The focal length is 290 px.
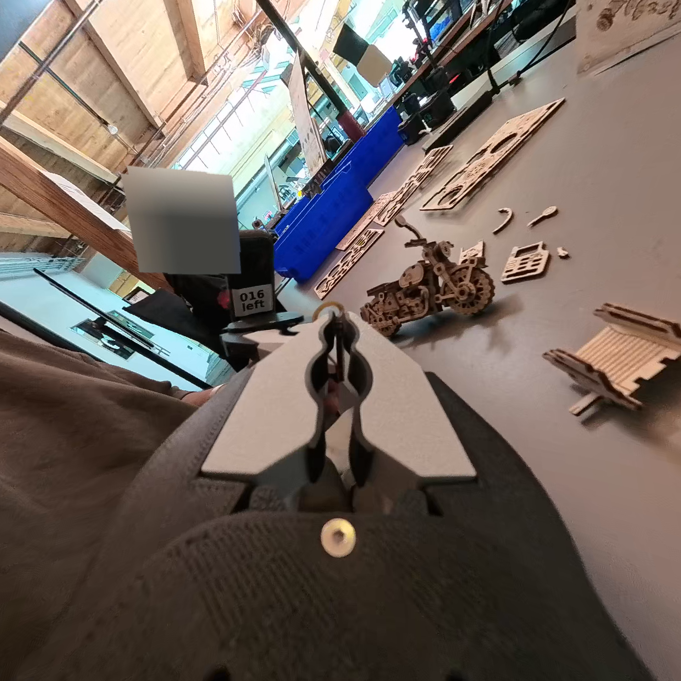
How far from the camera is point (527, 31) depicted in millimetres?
1628

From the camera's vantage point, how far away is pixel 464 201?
1.157 ft

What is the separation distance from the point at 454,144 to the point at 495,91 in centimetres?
10.9

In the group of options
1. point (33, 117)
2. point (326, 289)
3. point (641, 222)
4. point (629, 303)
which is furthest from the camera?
point (33, 117)

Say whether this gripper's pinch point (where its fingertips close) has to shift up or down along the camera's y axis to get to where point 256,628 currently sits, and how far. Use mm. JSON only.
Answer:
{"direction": "down", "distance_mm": 55}

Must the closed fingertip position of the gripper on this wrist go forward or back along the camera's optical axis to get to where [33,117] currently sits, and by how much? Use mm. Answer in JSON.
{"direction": "forward", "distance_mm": 3068}

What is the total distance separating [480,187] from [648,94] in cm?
13.8

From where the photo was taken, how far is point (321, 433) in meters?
0.075

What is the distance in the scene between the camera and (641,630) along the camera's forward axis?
8.6 cm

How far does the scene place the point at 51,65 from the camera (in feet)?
9.851

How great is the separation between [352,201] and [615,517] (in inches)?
28.27

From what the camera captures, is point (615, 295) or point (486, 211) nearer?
point (615, 295)

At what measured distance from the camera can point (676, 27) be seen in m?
0.247

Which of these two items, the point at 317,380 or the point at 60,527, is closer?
the point at 317,380

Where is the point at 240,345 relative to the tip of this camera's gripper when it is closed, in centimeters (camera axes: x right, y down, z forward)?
(-7.4, 1.8, 5.8)

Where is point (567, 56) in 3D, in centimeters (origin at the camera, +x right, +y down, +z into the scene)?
(31.4, -39.3, 39.5)

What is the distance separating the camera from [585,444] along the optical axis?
0.122 metres

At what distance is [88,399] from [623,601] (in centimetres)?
33.6

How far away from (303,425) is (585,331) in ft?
0.529

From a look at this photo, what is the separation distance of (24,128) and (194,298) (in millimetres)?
3696

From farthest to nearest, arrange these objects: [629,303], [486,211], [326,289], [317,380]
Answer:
[326,289]
[486,211]
[629,303]
[317,380]

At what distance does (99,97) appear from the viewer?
377.6cm

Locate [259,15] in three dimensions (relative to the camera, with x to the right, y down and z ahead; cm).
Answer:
(-138.6, -555.8, 488.5)

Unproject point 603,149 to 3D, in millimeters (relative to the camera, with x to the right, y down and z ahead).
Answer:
(209, -152, 228)

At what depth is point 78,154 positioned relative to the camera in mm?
3761

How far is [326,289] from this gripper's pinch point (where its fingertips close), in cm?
39.0
